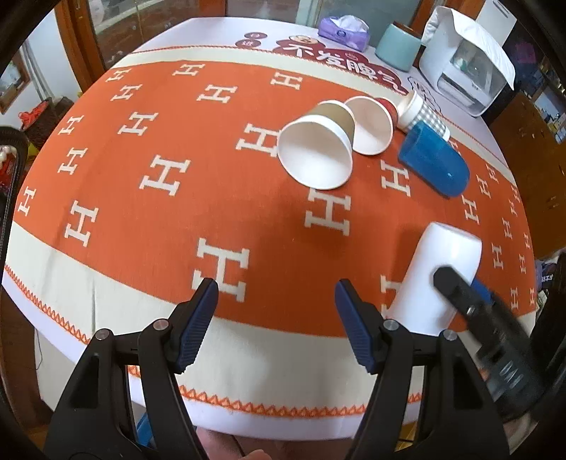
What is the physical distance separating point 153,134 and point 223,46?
296 mm

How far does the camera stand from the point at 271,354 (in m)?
0.159

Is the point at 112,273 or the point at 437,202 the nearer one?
the point at 112,273

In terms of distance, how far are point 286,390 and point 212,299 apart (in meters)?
0.118

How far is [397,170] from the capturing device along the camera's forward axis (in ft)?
0.846

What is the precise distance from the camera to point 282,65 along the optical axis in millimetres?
323

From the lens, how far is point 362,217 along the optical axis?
220 millimetres

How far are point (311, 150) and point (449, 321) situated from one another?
7.79 inches

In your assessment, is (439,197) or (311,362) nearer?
(311,362)

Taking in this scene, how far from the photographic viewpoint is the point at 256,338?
0.534 ft

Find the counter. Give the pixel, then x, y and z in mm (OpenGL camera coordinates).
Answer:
(141,219), at (-135, 3, -186)

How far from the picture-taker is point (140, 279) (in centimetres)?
16.5

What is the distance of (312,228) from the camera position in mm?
207

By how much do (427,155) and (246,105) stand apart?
0.819ft

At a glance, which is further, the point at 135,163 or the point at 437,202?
the point at 437,202

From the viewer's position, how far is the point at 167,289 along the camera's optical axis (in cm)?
16.7

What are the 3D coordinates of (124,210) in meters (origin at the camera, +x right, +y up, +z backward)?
(-0.160, 0.013, -0.186)

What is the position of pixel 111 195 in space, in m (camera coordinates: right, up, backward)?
(-0.185, 0.030, -0.189)
